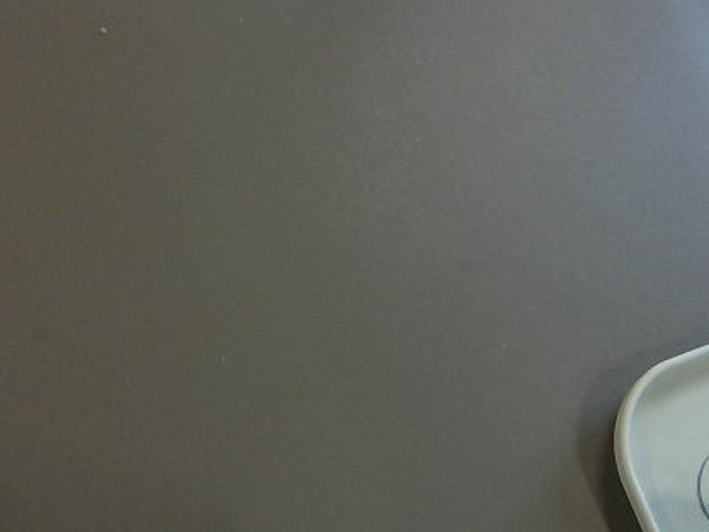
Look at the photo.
### The surface at column 429, row 189 is how far from the camera?
30.1cm

### Which one is more distant from the lens: the surface at column 660, row 228 or the surface at column 393, row 434?
the surface at column 660, row 228

### I need to know which is nearer the camera, the surface at column 245, row 429 or the surface at column 516, row 221.
the surface at column 245, row 429

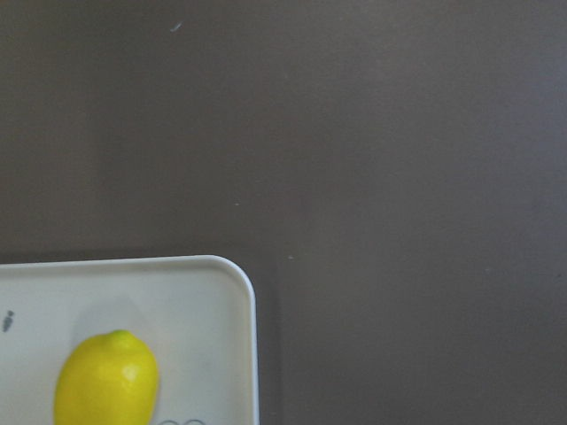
### The surface at column 272, row 31 is how far from the camera?
31.4cm

